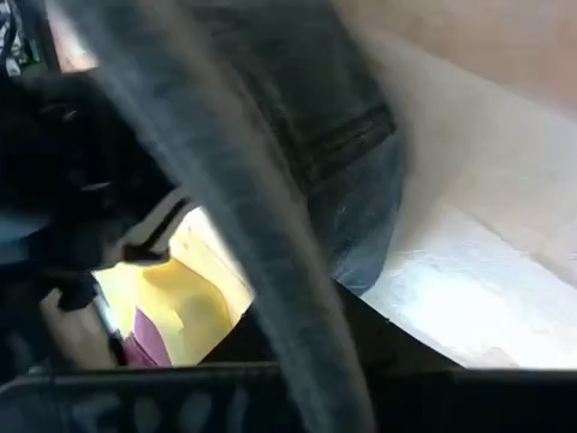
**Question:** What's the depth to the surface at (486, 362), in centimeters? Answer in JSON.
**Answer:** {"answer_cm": 16}

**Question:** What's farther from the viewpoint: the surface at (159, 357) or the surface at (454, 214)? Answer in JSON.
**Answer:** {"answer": "surface at (159, 357)"}

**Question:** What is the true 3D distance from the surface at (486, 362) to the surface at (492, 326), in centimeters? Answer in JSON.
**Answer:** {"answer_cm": 2}

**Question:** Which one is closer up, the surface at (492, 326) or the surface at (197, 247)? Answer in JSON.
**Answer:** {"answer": "surface at (492, 326)"}

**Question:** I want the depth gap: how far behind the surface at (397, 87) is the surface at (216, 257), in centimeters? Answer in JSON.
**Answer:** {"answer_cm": 19}

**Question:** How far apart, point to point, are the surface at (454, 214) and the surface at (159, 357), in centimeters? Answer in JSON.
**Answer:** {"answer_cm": 33}

